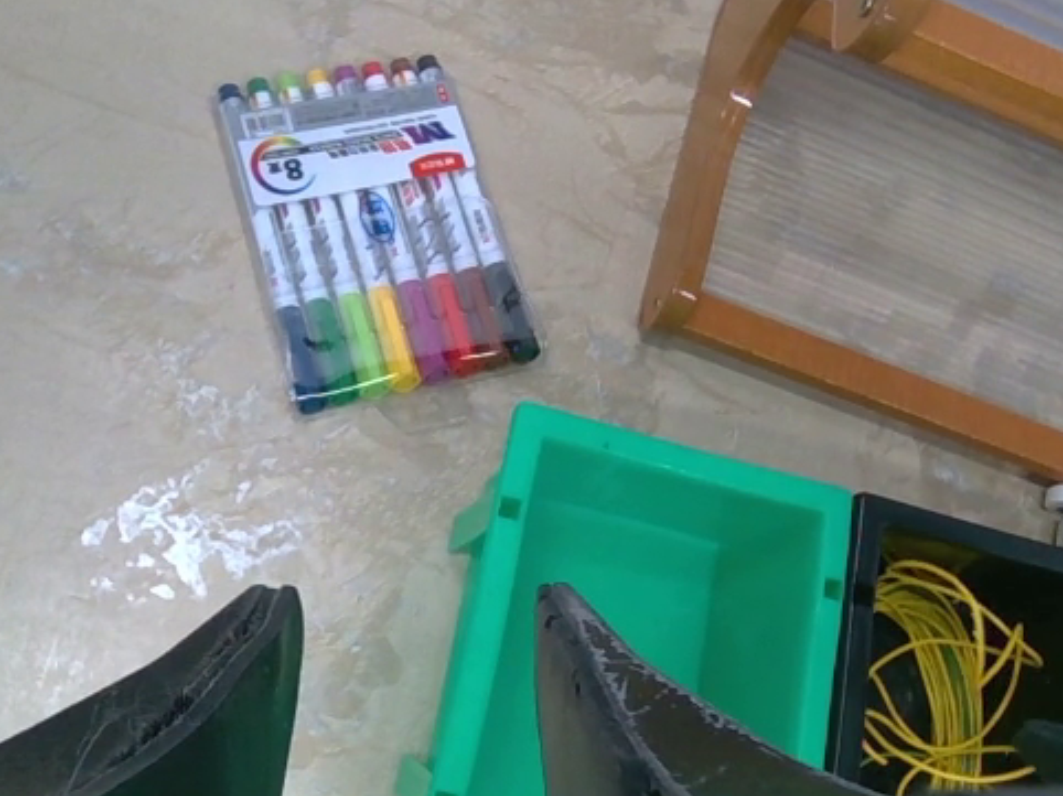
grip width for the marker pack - 9.6 cm.
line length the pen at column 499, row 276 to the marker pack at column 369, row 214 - 5.8 cm.
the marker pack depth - 38.0 cm.
